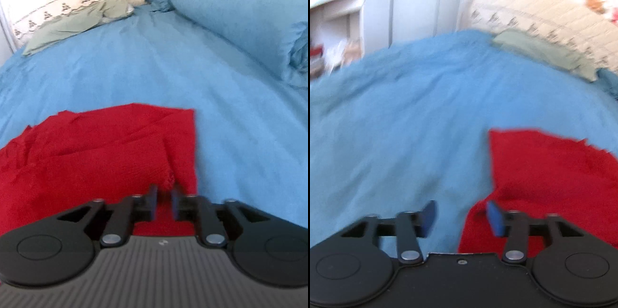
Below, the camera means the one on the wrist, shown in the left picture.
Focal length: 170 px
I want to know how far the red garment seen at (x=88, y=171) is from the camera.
18.6 cm

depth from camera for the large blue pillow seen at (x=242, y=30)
25.3 cm

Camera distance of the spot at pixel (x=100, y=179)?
17.1 cm

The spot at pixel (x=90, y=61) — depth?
40.8 cm

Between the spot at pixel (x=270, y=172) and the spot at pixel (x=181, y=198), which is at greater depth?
The spot at pixel (x=270, y=172)

